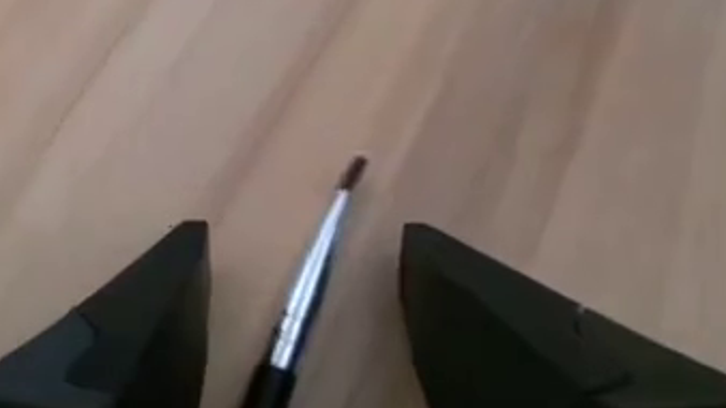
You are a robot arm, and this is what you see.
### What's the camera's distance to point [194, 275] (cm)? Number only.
8.8

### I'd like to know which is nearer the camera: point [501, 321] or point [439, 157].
point [501, 321]

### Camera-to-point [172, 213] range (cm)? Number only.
10.6

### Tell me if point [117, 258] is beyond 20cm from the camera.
No.

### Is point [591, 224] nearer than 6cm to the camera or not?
No.

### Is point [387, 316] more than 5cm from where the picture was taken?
Yes.

